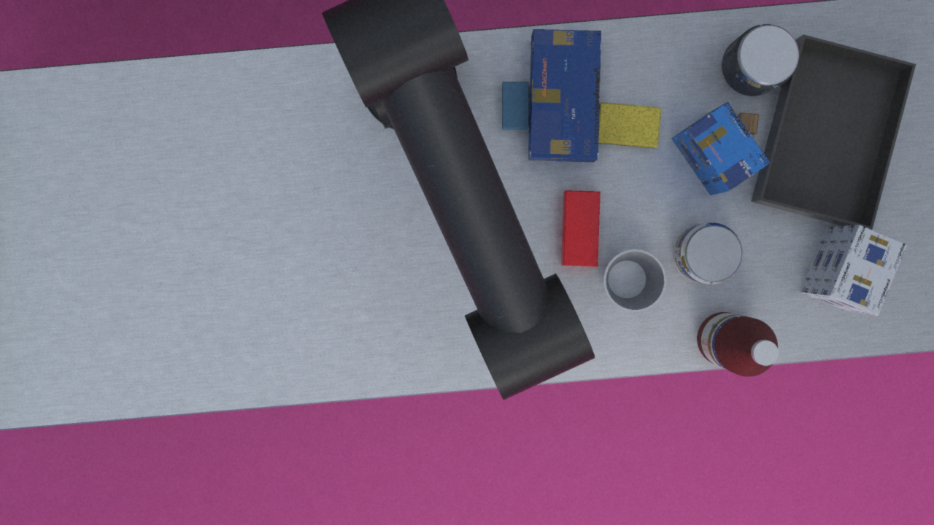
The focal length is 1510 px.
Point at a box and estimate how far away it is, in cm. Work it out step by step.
Location: (564, 95)
Endpoints: (563, 161), (566, 30)
Span in pixels = sqrt((566 - 563)**2 + (161 - 30)**2) = 131 px
Actual span ~ 17.8 cm
Distance from the camera = focal length * actual span / span in pixels = 1510 * 17.8 / 131 = 205.2 cm
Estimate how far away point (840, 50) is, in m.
2.08
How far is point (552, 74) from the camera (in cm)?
204.8
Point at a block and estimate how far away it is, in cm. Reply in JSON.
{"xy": [749, 122], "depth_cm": 209.4}
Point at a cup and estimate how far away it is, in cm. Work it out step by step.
Location: (635, 281)
Endpoints: (634, 249), (634, 311)
Span in pixels = 311 - 249 = 62 px
Actual span ~ 8.4 cm
Distance from the camera = focal length * actual span / span in pixels = 1510 * 8.4 / 62 = 204.6 cm
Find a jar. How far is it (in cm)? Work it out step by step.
Location: (708, 253)
Endpoints: (673, 253), (742, 253)
Span in pixels = 742 - 673 = 69 px
Actual span ~ 9.5 cm
Distance from the camera = focal length * actual span / span in pixels = 1510 * 9.5 / 69 = 207.9 cm
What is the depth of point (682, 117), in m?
2.12
